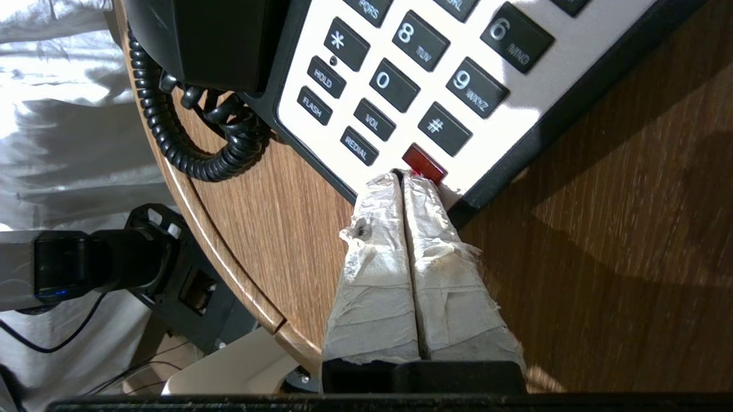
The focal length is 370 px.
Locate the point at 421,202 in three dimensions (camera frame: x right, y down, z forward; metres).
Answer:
(0.016, -0.002, 0.114)

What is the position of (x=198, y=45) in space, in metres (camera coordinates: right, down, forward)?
(-0.055, -0.053, 0.119)

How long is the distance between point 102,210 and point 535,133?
2.124ft

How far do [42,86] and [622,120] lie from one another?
1.687 ft

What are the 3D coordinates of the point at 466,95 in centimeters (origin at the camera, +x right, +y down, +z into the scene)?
(2.7, -3.1, 10.1)

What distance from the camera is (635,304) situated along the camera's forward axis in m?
0.135

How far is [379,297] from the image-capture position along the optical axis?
93 millimetres

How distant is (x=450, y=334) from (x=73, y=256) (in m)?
0.496

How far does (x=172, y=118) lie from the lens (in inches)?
8.76

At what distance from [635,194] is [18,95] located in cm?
54.8

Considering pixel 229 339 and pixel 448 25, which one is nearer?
pixel 448 25

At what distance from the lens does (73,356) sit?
3.010 feet

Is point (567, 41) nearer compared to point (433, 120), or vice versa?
point (567, 41)

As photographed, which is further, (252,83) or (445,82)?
(252,83)

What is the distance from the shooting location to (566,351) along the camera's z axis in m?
0.154

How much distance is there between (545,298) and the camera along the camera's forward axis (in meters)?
0.151

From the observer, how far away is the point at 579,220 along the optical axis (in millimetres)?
134

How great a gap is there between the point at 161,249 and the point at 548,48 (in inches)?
22.78

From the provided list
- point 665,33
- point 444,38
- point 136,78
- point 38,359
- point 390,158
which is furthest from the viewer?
point 38,359

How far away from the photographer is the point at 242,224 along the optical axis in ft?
0.759

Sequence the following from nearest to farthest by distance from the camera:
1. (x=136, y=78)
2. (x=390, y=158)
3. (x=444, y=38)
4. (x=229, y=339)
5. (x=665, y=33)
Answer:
1. (x=665, y=33)
2. (x=444, y=38)
3. (x=390, y=158)
4. (x=136, y=78)
5. (x=229, y=339)

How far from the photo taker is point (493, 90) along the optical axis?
0.316ft
